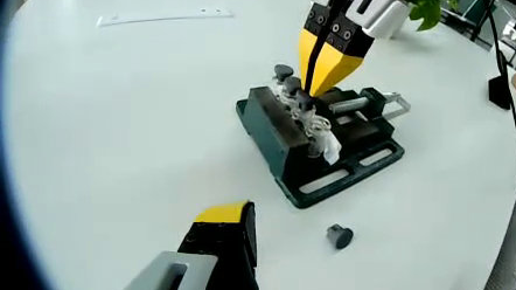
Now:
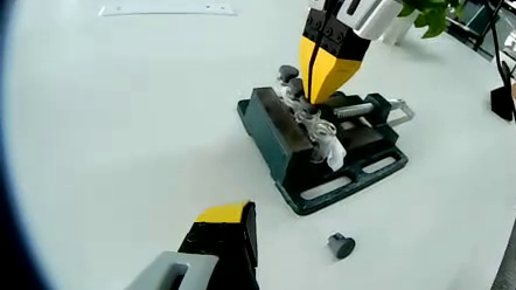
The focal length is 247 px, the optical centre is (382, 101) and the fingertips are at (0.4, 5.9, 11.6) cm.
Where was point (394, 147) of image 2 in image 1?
[390, 140]
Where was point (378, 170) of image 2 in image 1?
[375, 162]
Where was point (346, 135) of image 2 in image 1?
[342, 129]
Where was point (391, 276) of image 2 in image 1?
[389, 266]
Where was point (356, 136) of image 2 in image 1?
[352, 130]
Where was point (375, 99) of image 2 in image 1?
[370, 94]
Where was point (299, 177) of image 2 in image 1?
[297, 171]
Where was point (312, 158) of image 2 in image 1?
[309, 153]
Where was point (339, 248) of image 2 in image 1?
[337, 239]
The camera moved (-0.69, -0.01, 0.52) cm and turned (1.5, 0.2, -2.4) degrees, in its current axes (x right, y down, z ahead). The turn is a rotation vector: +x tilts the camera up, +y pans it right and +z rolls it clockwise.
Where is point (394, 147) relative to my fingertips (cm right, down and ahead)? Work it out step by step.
In image 1: (390, 140)
Lens distortion: small
Corrected for the turn = (390, 140) rotated by (-1.5, -0.2, 2.4) degrees = (387, 147)
Disparity in x = 387 - 394 = -7 px, too small to triangulate
Depth ≈ 28.6 cm
Right of the camera ≈ 1.4 cm
Down from the camera ≈ 5.5 cm
Offset = (right, down, depth) - fingertips = (1.4, 5.5, 28.6) - (0.4, 5.9, 11.6) = (1.0, -0.4, 17.0) cm
If I closed now, would that point be between the fingertips? no
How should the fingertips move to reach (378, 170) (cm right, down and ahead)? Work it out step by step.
In image 1: (375, 162)
Lens distortion: small
Corrected for the turn = (375, 162) rotated by (-1.5, -0.2, 2.4) degrees = (371, 169)
Disparity in x = 371 - 378 = -7 px, too small to triangulate
Depth ≈ 24.3 cm
Right of the camera ≈ -0.3 cm
Down from the camera ≈ 7.0 cm
Offset = (right, down, depth) - fingertips = (-0.3, 7.0, 24.3) - (0.4, 5.9, 11.6) = (-0.7, 1.1, 12.7) cm
If I closed now, would that point be between the fingertips? no
